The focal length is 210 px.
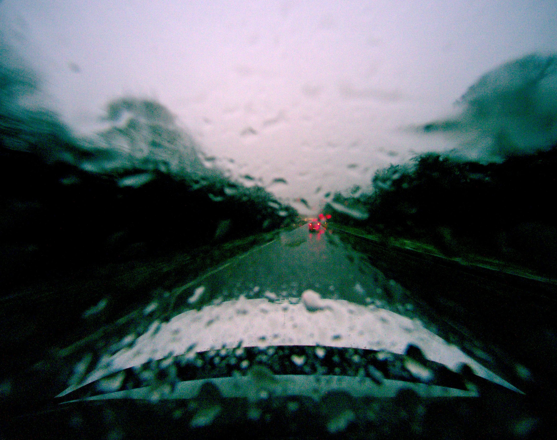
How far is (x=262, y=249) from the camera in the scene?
40.6 ft

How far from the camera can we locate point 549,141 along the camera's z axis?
11680 mm

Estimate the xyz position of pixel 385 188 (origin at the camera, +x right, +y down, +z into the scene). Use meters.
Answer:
(14.76, -4.29, 29.96)

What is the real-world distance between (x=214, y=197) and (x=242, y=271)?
15.8m

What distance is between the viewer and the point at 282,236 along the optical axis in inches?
857

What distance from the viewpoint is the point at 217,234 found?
23.0m

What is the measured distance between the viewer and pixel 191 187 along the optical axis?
62.2 feet

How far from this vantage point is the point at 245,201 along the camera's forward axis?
2932cm

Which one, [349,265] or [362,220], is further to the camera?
[362,220]

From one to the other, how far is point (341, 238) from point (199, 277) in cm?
1316

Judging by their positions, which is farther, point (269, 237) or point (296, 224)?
point (296, 224)

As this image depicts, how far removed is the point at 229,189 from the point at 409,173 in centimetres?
2297

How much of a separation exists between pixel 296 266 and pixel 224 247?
7.67 meters

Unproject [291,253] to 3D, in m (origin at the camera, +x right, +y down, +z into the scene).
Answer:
(0.43, 1.71, 10.38)

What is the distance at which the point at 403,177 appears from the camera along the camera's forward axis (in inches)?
1008

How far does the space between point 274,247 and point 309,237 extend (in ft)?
57.0

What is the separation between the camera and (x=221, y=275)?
641 cm

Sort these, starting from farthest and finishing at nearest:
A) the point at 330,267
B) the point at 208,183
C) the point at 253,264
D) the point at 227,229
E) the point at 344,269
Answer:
the point at 227,229 → the point at 208,183 → the point at 253,264 → the point at 330,267 → the point at 344,269

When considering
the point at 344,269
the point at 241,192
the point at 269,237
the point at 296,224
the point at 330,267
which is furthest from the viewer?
the point at 296,224

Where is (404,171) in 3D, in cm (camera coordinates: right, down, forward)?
(1498, -577, 2551)

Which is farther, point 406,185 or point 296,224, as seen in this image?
point 296,224

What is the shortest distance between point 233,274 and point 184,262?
299 centimetres

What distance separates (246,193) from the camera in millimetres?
31754
